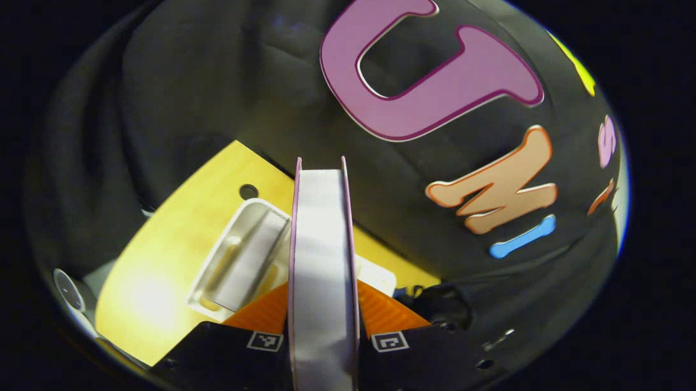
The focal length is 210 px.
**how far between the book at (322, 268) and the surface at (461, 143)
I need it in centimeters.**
~37.3 cm

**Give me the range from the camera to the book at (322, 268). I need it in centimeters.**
~10.2 cm

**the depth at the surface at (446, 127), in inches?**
~13.0 in

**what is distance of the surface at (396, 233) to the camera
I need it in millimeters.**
~640 mm

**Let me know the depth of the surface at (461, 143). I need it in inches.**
~13.5 in

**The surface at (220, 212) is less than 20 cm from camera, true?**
No

